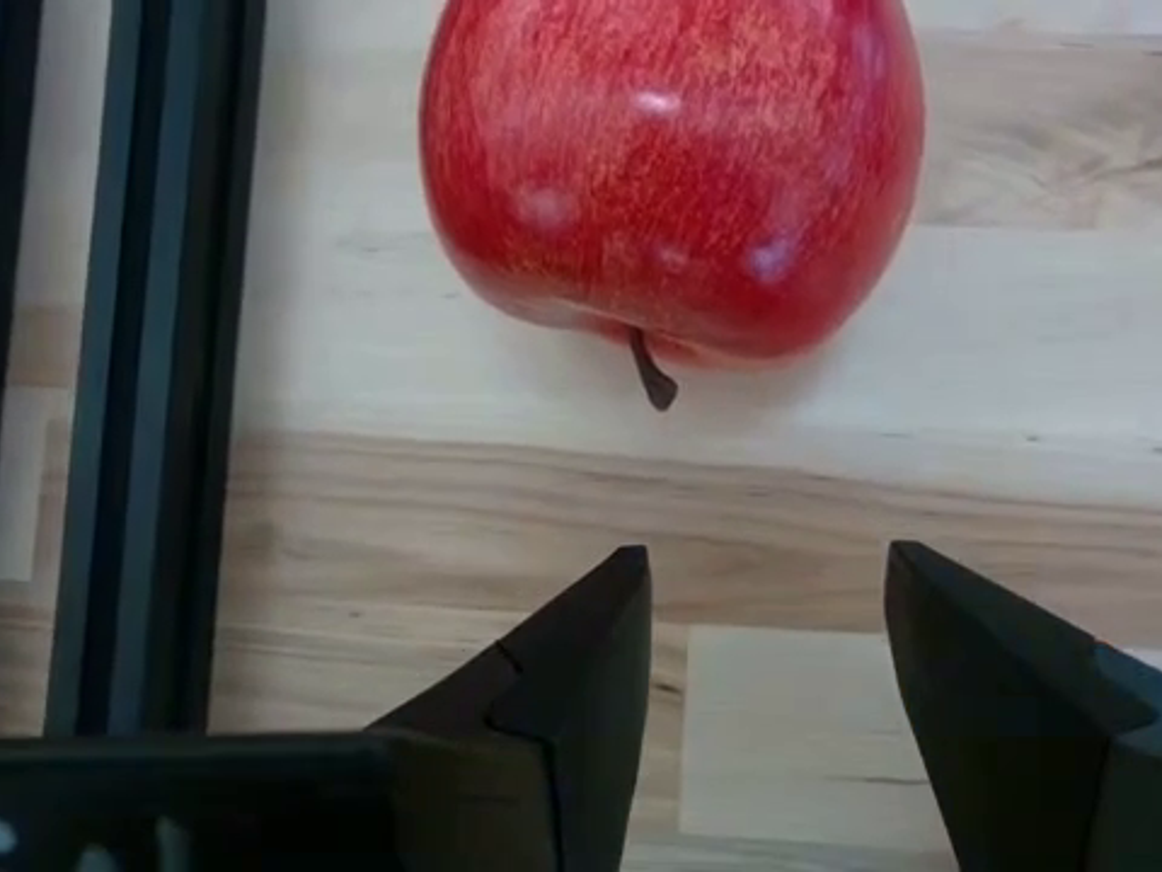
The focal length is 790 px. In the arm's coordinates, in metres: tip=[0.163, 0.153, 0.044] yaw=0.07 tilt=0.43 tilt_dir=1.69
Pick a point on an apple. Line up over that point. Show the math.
Apple: pixel (669, 170)
Spot straight below the gripper: (750, 556)
Error right in the picture ~ -0.013 m
Error up in the picture ~ 0.055 m
Picture right, in the arm's axes = (cos(yaw), sin(yaw)) = (cos(0.07), sin(0.07)) = (0.998, 0.070)
Picture up, in the arm's axes = (-sin(yaw), cos(yaw)) = (-0.070, 0.998)
Move = error right * picture right + error up * picture up = -0.013 * (0.998, 0.070) + 0.055 * (-0.070, 0.998) = (-0.017, 0.054) m
New position = tip + move = (0.163, 0.153) + (-0.017, 0.054) = (0.146, 0.207) m
Distance to move = sqrt((-0.017)**2 + 0.054**2) = 0.057 m
Lined up to begin with (within 0.02 m)? 0.057 >= 0.02, so no
